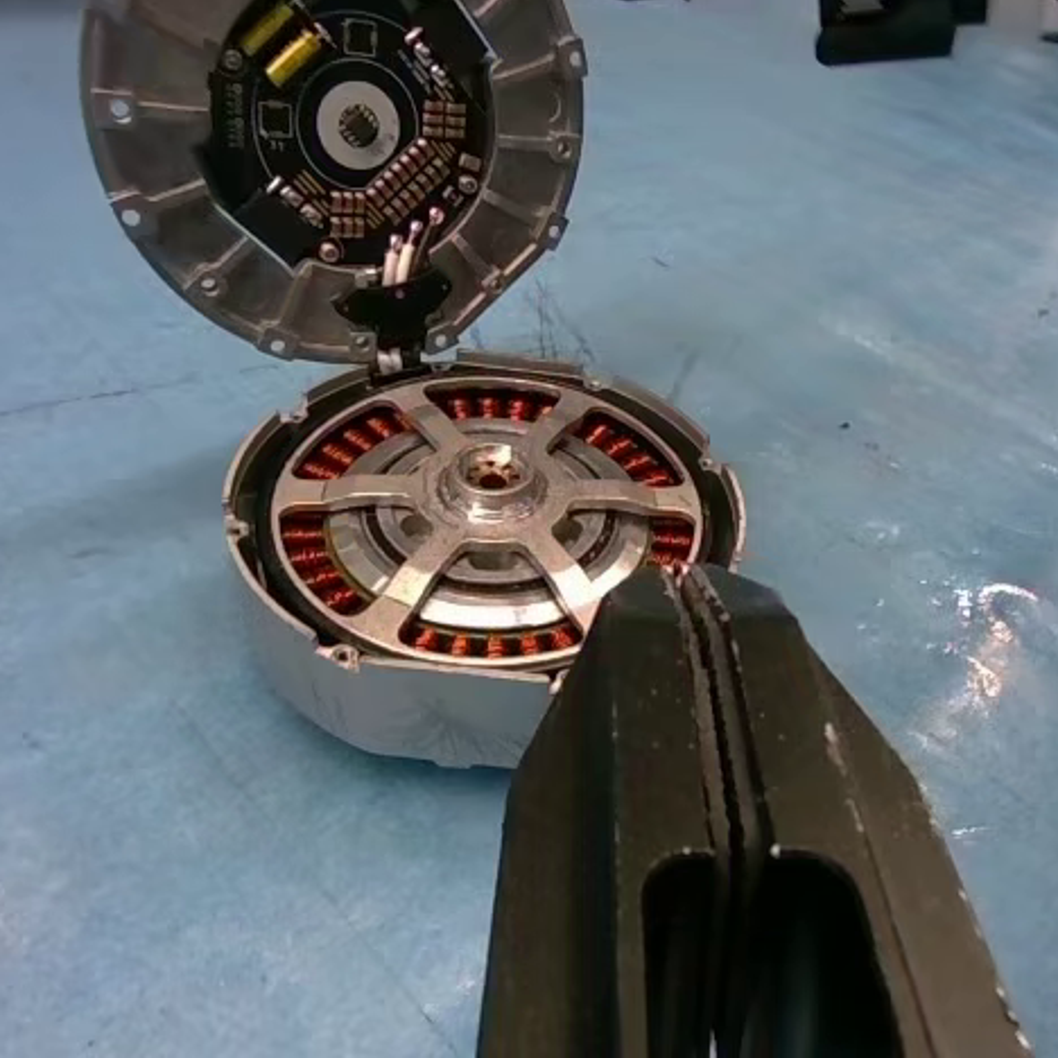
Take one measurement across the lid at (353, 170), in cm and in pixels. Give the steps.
Physical size ≈ 9.0 cm
Edge pixels: (100, 170), (575, 170)
Apparent size = 575 - 100 = 475 px
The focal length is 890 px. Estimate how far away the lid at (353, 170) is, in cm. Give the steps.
Distance = focal length × physical size / apparent size = 890 × 9.0 / 475 = 16.9 cm
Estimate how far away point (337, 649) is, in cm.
13.5
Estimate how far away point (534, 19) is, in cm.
16.8
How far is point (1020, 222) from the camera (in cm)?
41.6
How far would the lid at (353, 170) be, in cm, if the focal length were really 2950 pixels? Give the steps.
Distance = focal length × physical size / apparent size = 2950 × 9.0 / 475 = 55.9 cm
